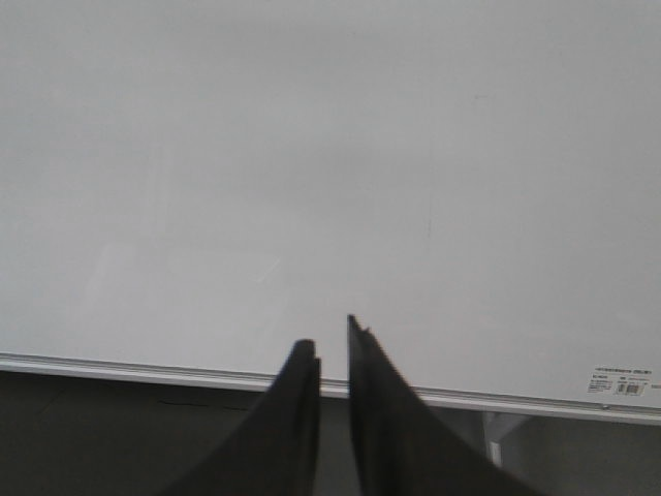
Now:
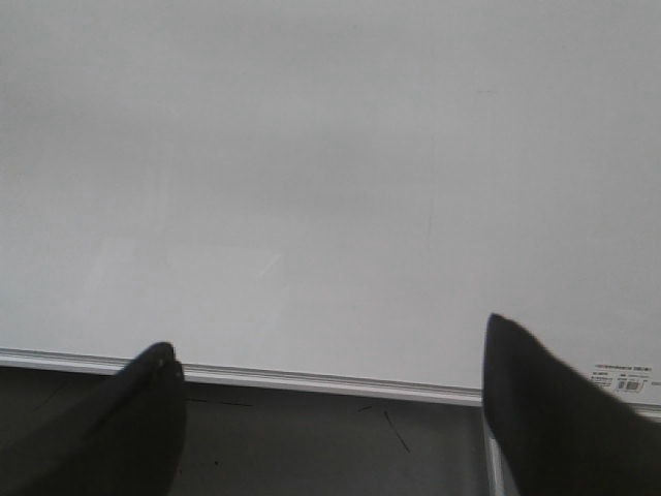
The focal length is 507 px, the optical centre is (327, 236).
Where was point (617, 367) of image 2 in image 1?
[617, 370]
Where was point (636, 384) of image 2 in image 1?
[636, 388]
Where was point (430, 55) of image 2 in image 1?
[429, 62]
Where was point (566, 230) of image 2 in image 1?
[565, 235]
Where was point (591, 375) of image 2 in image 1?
[591, 378]
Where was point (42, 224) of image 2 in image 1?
[48, 230]
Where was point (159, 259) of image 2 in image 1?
[163, 265]
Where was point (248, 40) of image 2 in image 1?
[250, 49]
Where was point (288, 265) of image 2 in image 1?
[290, 269]
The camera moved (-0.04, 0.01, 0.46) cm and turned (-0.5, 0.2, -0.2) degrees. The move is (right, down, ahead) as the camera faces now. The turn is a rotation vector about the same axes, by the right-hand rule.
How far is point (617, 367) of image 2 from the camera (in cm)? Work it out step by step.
Match in image 1: (617, 370)
Lens distortion: small
Corrected for the turn = (617, 370) rotated by (0.5, -0.2, 0.2) degrees = (614, 366)
Parallax in x = 614 − 617 = -3 px, too small to triangulate
Depth by eye ≈ 41.0 cm
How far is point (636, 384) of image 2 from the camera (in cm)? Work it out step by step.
Match in image 1: (636, 388)
Lens distortion: small
Corrected for the turn = (636, 388) rotated by (0.5, -0.2, 0.2) degrees = (632, 384)
Parallax in x = 632 − 636 = -4 px, too small to triangulate
Depth by eye ≈ 41.5 cm
